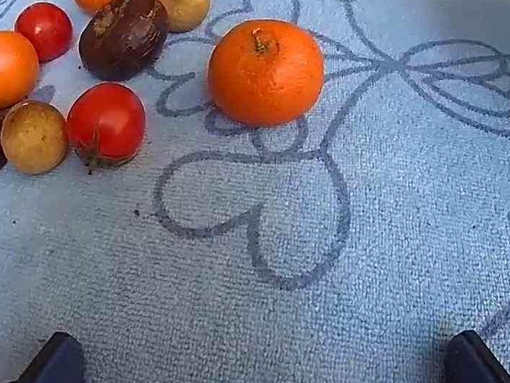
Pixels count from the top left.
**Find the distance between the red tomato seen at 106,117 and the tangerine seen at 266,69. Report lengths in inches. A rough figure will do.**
2

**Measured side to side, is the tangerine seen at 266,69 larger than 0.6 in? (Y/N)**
Y

